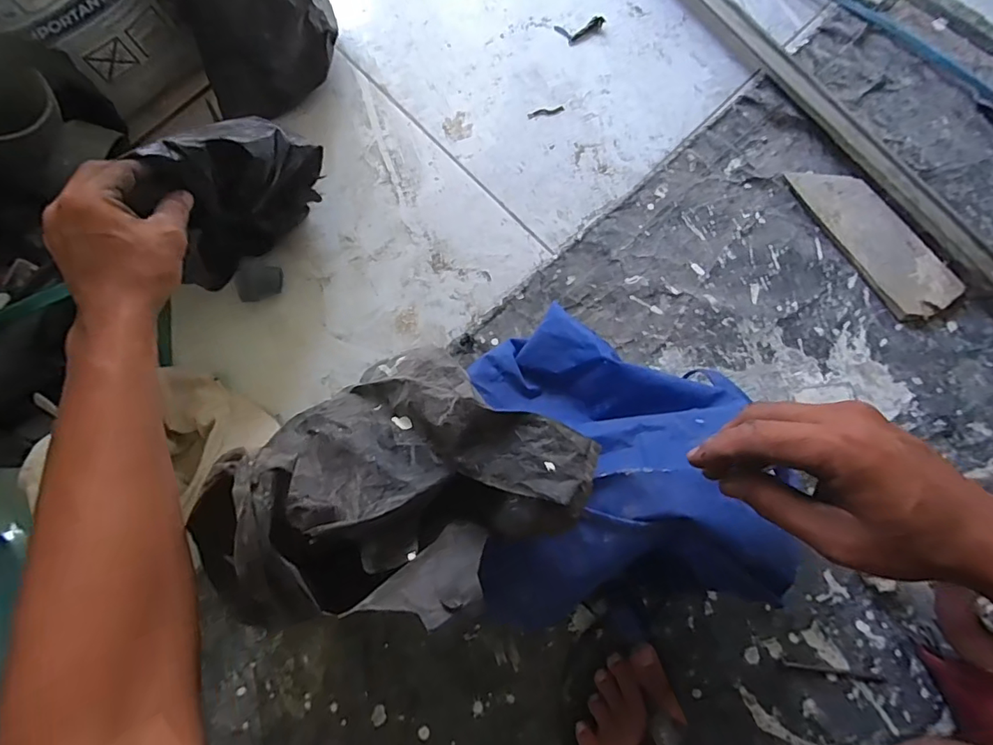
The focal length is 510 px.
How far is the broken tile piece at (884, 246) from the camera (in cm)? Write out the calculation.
Edge pixels: (796, 172), (932, 318)
True size: about 23.2 cm
Size in the image = sqrt((932 - 796)^2 + (318 - 172)^2) = 200 px
Distance = focal length * true size / size in the image = 510 * 23.2 / 200 = 59.2 cm
